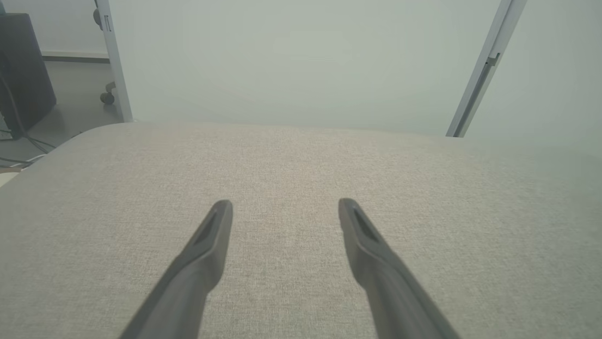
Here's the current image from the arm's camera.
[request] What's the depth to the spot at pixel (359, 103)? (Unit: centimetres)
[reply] 75.4 cm
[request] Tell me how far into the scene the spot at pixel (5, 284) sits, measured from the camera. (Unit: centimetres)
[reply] 18.8 cm
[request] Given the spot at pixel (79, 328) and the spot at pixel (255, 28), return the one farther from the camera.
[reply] The spot at pixel (255, 28)
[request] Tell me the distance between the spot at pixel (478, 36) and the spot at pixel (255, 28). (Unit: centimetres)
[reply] 56.2 cm
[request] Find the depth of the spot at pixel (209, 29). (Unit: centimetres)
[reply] 59.6 cm
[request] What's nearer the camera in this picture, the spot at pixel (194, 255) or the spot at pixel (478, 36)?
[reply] The spot at pixel (194, 255)
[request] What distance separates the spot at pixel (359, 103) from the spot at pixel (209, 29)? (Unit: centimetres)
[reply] 42.4 cm
